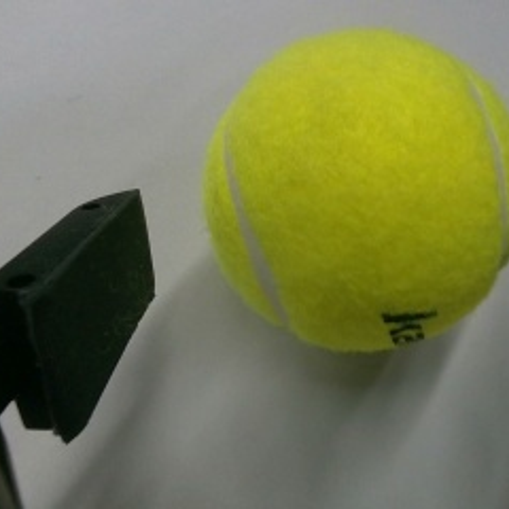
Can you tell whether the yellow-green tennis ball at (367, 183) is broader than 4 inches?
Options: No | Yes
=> No
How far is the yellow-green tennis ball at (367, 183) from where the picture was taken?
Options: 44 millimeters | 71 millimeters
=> 71 millimeters
